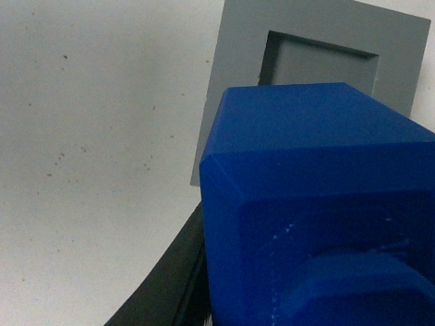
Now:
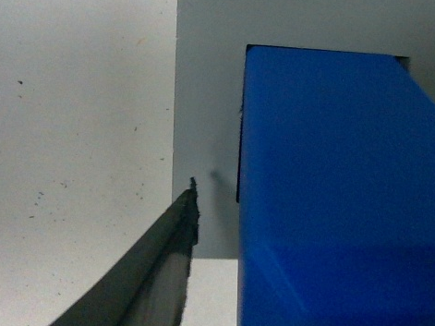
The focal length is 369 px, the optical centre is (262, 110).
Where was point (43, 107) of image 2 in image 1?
[80, 80]
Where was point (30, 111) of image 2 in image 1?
[68, 81]
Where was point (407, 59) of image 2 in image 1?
[377, 56]
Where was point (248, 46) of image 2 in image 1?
[270, 32]
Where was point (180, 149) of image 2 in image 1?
[210, 100]
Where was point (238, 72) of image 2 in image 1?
[260, 49]
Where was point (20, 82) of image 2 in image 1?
[65, 57]
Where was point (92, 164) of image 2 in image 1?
[112, 134]
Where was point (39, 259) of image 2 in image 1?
[47, 215]
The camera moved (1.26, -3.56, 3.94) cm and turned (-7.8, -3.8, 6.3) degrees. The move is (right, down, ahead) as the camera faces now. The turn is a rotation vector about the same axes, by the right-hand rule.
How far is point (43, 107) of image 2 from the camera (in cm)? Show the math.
Match in image 1: (80, 80)
Lens distortion: small
Corrected for the turn = (80, 80) rotated by (7.8, 3.8, -6.3) degrees = (102, 49)
Parallax in x = 102 - 43 = 59 px
Pixels from centre = 102 - 262 = -160 px
Depth = (focal length * move right - pixels from centre * move ahead) / parallax = (369 * 1.26 - (-160) * 3.94) / 59 = (464.94 - (-630.4)) / 59 = 1095.34 / 59 = 18.6 cm
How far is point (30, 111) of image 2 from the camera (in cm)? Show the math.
Match in image 1: (68, 81)
Lens distortion: small
Corrected for the turn = (68, 81) rotated by (7.8, 3.8, -6.3) degrees = (91, 51)
Parallax in x = 91 - 30 = 61 px
Pixels from centre = 91 - 262 = -171 px
Depth = (focal length * move right - pixels from centre * move ahead) / parallax = (369 * 1.26 - (-171) * 3.94) / 61 = (464.94 - (-673.74)) / 61 = 1138.68 / 61 = 18.7 cm
